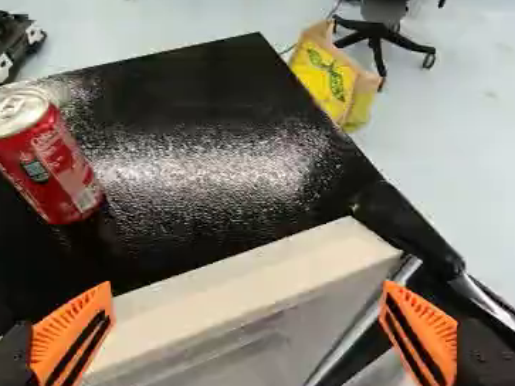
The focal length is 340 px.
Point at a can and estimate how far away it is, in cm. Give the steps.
Position in the image: (41, 156)
Opposite edges: (7, 176), (70, 135)
Size in pixels = √((70 − 7)² + (176 − 135)²) = 75 px
True size ≈ 5.3 cm
Distance from the camera = focal length × true size / size in pixels = 340 × 5.3 / 75 = 24.0 cm
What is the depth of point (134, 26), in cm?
213.9
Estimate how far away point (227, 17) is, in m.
2.199
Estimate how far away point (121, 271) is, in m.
0.278
